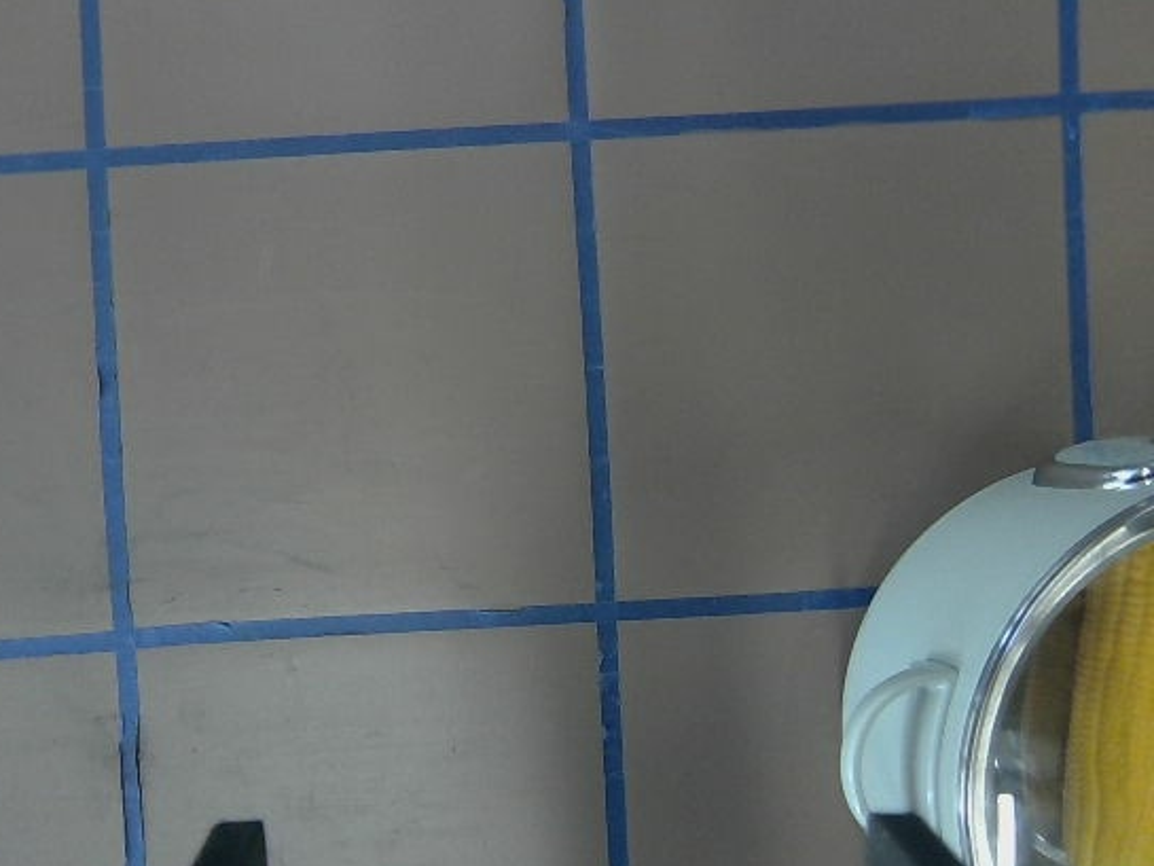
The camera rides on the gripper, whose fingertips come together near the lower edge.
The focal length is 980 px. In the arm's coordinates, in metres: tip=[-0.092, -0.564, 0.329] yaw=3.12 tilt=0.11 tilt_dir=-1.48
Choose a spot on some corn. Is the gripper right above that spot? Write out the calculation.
Corn: pixel (1108, 759)
Going straight down, the gripper lands at: (516, 604)
Gap right in the image ≈ 0.246 m
Gap up in the image ≈ -0.059 m
Image right, in the arm's axes = (cos(yaw), sin(yaw)) = (cos(3.12), sin(3.12)) = (-1.000, 0.022)
Image up, in the arm's axes = (-sin(yaw), cos(yaw)) = (-0.022, -1.000)
Move = gap right × image right + gap up × image up = 0.246 × (-1.000, 0.022) + (-0.059) × (-0.022, -1.000) = (-0.245, 0.064) m
Goal = tip + move = (-0.092, -0.564) + (-0.245, 0.064) = (-0.337, -0.500) m
Length of the move = √((-0.245)² + 0.064²) = 0.253 m
Lined up (within 0.02 m)? 0.253 ≥ 0.02, so no
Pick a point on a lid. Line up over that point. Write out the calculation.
Lid: pixel (1057, 807)
Going straight down, the gripper lands at: (516, 604)
Gap right in the image ≈ 0.240 m
Gap up in the image ≈ -0.087 m
Image right, in the arm's axes = (cos(yaw), sin(yaw)) = (cos(3.12), sin(3.12)) = (-1.000, 0.022)
Image up, in the arm's axes = (-sin(yaw), cos(yaw)) = (-0.022, -1.000)
Move = gap right × image right + gap up × image up = 0.240 × (-1.000, 0.022) + (-0.087) × (-0.022, -1.000) = (-0.238, 0.092) m
Goal = tip + move = (-0.092, -0.564) + (-0.238, 0.092) = (-0.330, -0.472) m
Length of the move = √((-0.238)² + 0.092²) = 0.255 m
Lined up already (within 0.02 m)? 0.255 ≥ 0.02, so no
